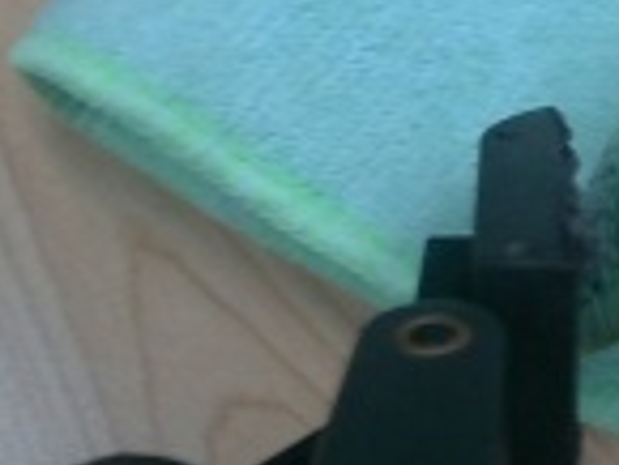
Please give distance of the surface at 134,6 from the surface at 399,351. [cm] The distance is about 9.0 centimetres.
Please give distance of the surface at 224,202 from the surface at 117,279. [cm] The distance is about 2.1 centimetres.
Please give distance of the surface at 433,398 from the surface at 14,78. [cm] The distance is about 11.9 centimetres.
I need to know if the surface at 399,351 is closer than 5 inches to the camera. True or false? true
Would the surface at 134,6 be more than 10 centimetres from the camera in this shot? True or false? true
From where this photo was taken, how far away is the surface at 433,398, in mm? It's 64 millimetres away.
